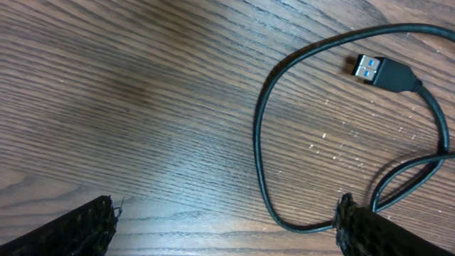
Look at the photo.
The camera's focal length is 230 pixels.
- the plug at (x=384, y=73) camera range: 5 inches
